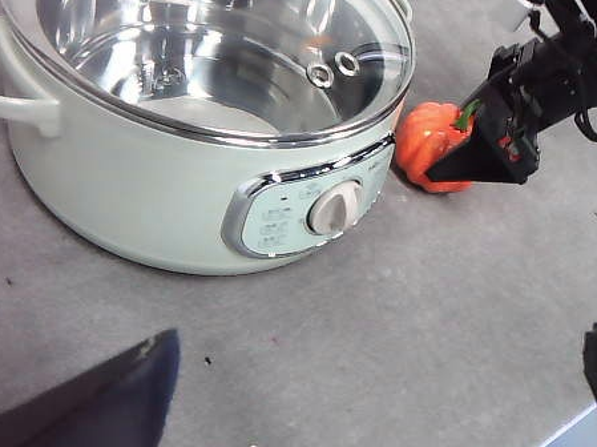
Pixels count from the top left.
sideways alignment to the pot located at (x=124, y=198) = 14.5 centimeters left
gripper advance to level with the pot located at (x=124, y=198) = 20.6 centimeters
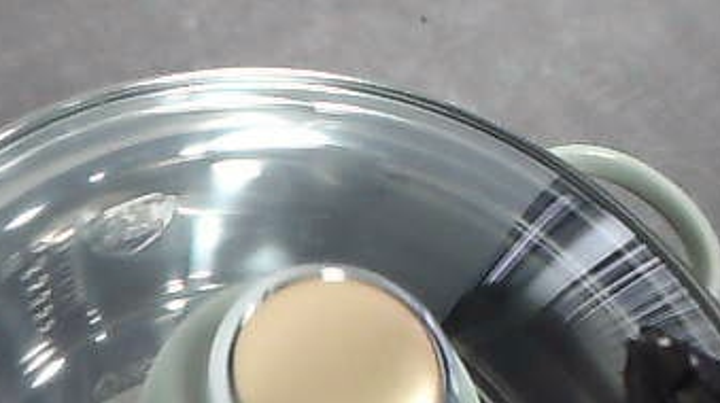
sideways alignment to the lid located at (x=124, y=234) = 5.3 centimeters left
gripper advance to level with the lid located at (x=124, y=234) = 14.1 centimeters
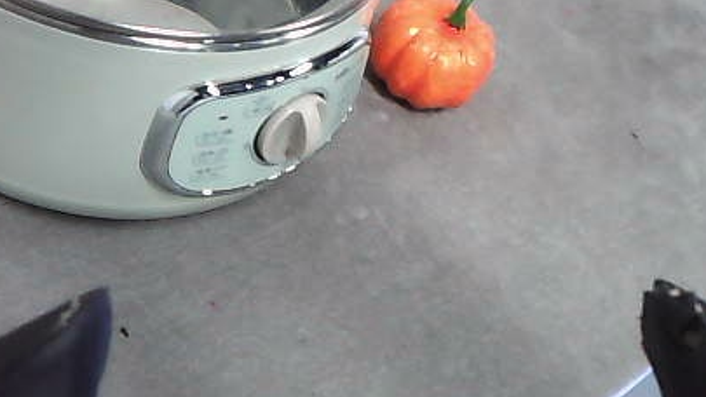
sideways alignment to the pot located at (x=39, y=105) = 13.9 centimeters left
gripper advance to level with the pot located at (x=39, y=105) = 19.5 centimeters
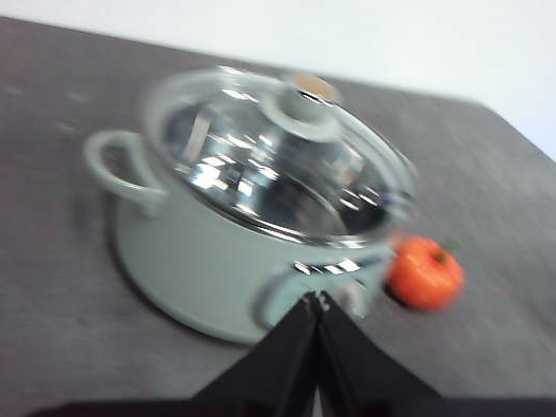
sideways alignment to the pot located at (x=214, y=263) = 7.2 centimeters left
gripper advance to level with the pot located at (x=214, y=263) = 18.9 centimeters
